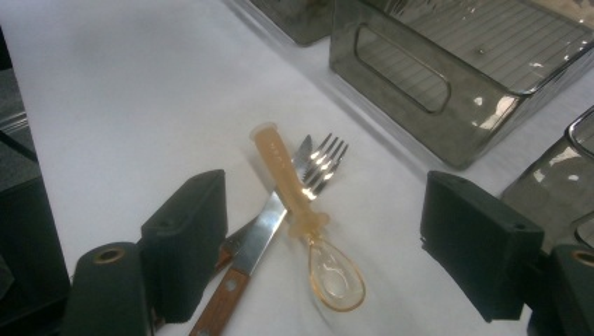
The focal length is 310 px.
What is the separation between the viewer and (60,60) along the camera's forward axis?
292 mm

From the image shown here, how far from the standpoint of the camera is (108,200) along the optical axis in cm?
20.9

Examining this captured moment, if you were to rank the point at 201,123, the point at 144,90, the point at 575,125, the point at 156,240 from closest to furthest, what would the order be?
the point at 156,240 → the point at 575,125 → the point at 201,123 → the point at 144,90

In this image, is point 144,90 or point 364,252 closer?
point 364,252

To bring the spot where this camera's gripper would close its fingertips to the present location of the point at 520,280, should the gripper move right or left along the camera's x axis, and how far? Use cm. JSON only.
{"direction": "right", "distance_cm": 4.2}

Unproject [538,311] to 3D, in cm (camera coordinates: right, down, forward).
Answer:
(5.2, 3.1, 6.5)

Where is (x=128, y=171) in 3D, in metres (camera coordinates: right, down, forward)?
(-0.123, 0.003, 0.222)

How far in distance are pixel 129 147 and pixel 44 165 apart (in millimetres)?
62

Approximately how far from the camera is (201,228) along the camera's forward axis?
7.7 centimetres

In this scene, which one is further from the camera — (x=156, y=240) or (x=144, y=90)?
(x=144, y=90)

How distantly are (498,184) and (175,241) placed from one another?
225 millimetres

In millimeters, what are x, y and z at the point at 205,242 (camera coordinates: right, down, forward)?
(-24, 20, 81)

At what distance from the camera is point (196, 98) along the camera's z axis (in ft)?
0.862

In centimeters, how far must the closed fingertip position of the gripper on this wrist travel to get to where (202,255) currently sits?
5.0

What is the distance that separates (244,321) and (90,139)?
0.186 meters

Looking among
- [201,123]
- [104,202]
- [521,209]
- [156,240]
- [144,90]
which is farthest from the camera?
[144,90]

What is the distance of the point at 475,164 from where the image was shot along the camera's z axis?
0.732 feet

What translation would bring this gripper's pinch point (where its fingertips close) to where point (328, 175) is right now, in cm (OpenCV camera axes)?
(1.4, -0.1, 10.5)

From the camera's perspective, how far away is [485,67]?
27.7 cm

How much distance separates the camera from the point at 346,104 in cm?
25.7

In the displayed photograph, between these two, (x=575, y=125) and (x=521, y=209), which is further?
(x=521, y=209)

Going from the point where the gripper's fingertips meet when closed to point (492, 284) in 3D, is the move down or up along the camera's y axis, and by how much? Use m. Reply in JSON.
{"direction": "down", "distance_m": 0.021}

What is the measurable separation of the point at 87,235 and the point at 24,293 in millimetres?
99

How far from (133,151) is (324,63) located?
182 millimetres

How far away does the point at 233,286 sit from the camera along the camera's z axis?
168mm

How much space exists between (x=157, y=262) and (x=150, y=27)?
0.331 metres

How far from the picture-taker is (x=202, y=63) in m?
0.288
